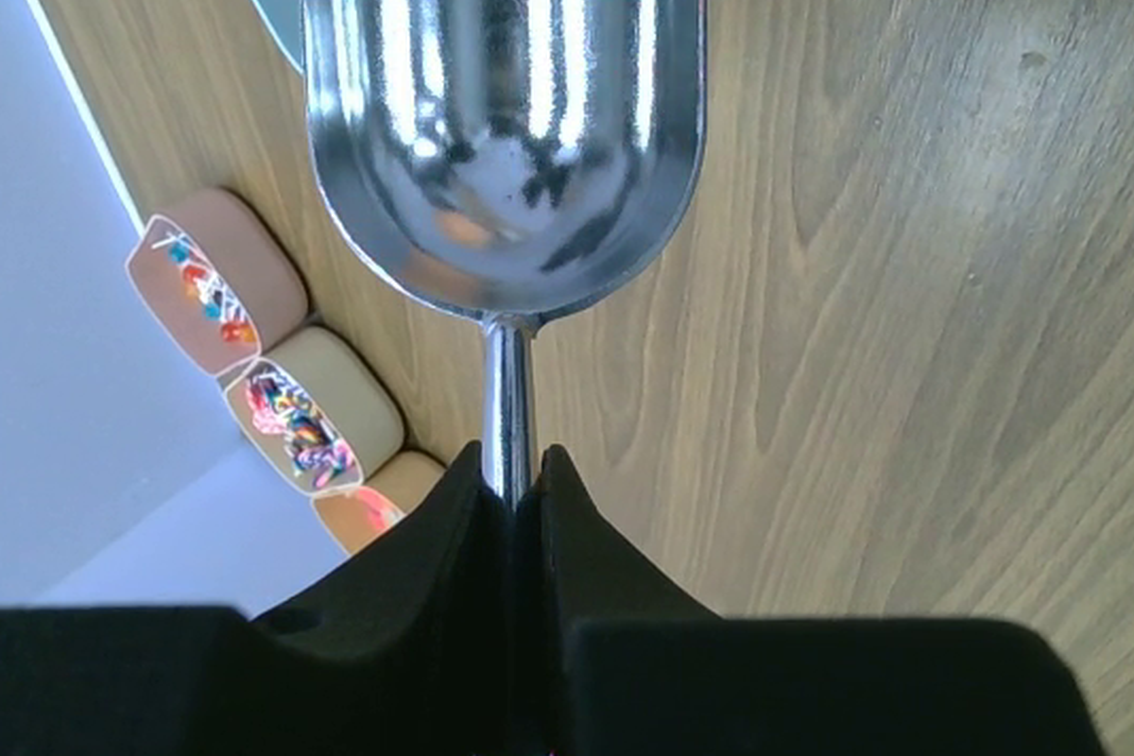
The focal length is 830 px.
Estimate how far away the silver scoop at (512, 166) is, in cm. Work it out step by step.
True size: about 5.6 cm
Endpoints: (313, 166), (699, 166)
Size in pixels = 699 - 313 = 386 px
Depth = focal length * true size / size in pixels = 830 * 5.6 / 386 = 12.0 cm
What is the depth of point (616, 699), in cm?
3.2
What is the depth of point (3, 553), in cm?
73.3
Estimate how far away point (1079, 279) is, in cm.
19.8
